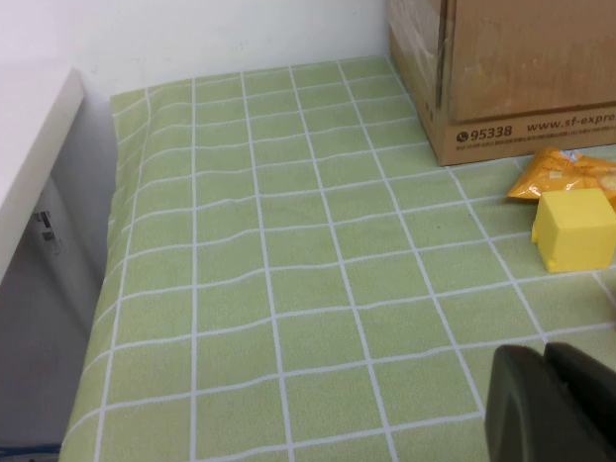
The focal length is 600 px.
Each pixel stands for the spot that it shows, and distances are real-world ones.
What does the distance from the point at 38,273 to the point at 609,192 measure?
0.61 m

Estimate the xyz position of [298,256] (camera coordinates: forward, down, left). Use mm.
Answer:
(383, 17, 6)

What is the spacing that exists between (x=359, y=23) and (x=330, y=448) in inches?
16.78

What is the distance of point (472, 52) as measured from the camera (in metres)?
0.39

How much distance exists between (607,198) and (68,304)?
23.51 inches

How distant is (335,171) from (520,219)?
5.39 inches

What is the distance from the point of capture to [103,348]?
1.133ft

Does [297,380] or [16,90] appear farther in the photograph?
[16,90]

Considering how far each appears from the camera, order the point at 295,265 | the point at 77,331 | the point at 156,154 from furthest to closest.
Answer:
the point at 77,331 > the point at 156,154 > the point at 295,265

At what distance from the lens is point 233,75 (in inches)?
23.30

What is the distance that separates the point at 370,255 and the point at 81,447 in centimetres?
19.6

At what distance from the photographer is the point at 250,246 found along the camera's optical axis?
39.4cm

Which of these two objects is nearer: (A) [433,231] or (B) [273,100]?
(A) [433,231]

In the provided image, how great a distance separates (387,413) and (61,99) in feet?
1.40

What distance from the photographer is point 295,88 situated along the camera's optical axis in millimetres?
561

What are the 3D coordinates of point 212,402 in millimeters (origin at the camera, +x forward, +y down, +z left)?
(307, 88, 49)

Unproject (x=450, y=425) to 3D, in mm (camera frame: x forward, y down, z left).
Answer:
(288, 93, -68)

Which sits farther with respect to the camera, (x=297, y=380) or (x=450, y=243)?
(x=450, y=243)

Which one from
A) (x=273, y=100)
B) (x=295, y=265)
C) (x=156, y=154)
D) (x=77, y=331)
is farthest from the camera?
(x=77, y=331)

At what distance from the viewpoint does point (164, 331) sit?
0.34 m

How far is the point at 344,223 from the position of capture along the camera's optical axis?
0.41m

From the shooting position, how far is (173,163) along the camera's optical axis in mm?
480

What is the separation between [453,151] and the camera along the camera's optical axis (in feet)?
1.46
